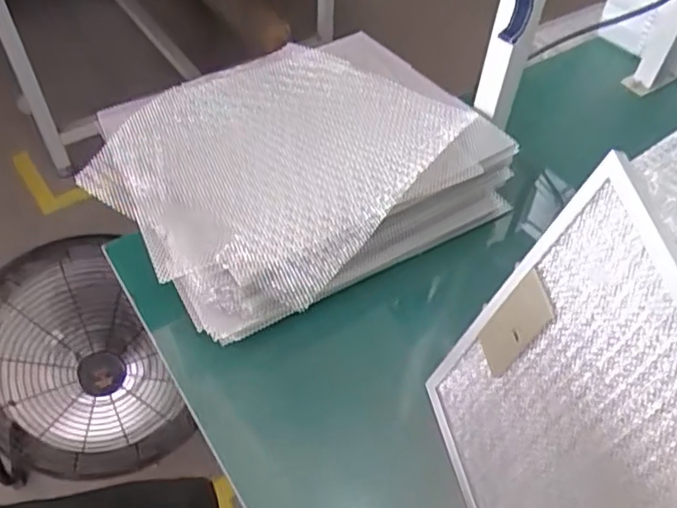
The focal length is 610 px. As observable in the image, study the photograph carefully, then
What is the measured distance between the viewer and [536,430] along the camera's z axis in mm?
419

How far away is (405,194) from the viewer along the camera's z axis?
1.893ft

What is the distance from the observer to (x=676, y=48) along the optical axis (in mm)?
810

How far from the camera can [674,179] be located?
56.3 cm

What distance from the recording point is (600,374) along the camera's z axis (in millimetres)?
361

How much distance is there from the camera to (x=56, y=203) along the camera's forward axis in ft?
5.328

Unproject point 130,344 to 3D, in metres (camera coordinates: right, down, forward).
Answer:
(-0.368, 0.160, 1.067)

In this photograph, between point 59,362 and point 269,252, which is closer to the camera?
point 269,252

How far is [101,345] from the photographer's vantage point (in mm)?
1055

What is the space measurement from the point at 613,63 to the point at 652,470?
772mm

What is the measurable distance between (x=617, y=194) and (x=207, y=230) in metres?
0.349

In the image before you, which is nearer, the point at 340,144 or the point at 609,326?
the point at 609,326

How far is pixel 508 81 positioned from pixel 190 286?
0.382 meters

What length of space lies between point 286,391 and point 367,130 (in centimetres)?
48.3

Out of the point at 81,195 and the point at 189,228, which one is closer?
the point at 189,228

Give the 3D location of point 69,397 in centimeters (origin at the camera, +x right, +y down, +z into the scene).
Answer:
(-46.6, 24.8, 104.5)

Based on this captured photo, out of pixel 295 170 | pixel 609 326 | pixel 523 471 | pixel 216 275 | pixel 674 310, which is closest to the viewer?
pixel 674 310

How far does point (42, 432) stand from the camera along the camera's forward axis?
104.5 centimetres

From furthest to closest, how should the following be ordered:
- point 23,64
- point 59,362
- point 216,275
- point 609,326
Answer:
1. point 23,64
2. point 59,362
3. point 216,275
4. point 609,326

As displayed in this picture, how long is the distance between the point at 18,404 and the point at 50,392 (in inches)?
2.10

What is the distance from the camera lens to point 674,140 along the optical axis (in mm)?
601

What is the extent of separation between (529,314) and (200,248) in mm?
287

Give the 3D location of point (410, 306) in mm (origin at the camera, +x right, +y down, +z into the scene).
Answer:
(109, 79, 919)
